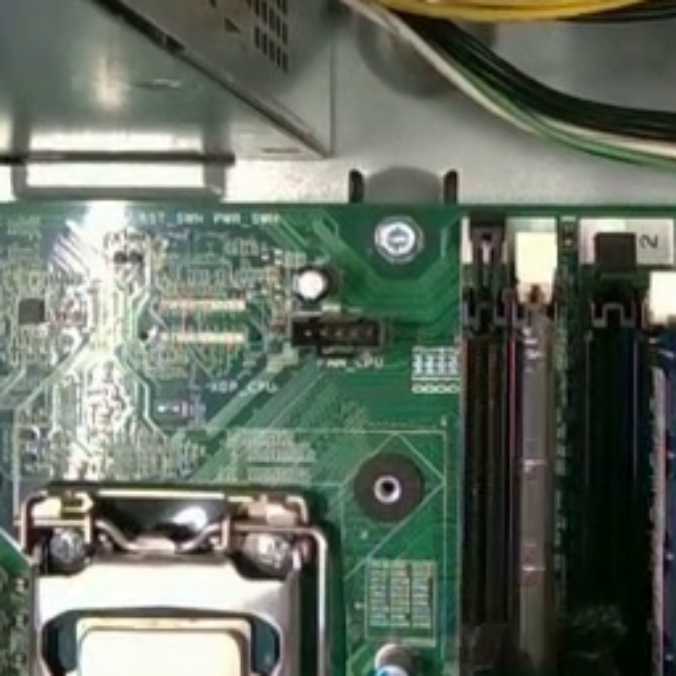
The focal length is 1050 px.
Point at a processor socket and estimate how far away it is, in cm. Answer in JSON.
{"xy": [183, 603], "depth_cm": 17.7}
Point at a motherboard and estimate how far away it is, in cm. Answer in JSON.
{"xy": [40, 508], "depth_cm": 17.9}
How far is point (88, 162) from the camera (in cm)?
18.8
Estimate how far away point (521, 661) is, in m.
0.140
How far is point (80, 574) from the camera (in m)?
0.177
